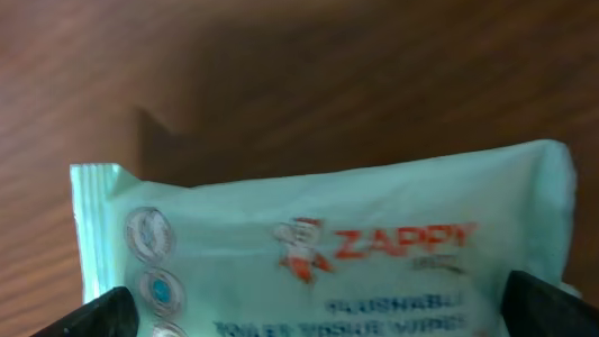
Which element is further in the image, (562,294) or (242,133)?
(242,133)

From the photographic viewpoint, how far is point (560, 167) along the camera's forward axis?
0.09 metres

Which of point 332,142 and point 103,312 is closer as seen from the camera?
point 103,312

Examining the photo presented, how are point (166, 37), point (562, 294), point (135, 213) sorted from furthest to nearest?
point (166, 37) → point (135, 213) → point (562, 294)

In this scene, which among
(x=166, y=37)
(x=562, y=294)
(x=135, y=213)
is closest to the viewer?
(x=562, y=294)

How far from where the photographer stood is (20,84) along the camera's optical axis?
0.440 feet

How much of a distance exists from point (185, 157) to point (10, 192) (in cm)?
7.5

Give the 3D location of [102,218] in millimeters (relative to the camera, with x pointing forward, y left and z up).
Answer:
(100, 54, -14)

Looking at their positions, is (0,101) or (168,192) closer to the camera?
(168,192)

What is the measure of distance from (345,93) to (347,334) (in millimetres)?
64

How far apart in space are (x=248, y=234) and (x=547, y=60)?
0.287ft

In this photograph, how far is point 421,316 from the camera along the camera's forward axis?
8.6 centimetres

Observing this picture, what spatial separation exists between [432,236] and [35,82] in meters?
0.14

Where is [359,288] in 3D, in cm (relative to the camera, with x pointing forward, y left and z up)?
(8.7, -1.4, -2.9)

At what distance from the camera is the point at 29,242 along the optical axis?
0.450ft

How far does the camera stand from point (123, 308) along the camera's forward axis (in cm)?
9.0

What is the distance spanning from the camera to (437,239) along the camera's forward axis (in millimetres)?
86

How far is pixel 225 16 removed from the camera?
0.11 meters

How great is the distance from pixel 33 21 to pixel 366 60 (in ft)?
0.39

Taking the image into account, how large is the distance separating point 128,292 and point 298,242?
0.152ft

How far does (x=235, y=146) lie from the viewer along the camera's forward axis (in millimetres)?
114

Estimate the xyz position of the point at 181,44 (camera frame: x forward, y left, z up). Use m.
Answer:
(0.117, 0.037, 0.039)

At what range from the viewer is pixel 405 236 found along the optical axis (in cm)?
8.6
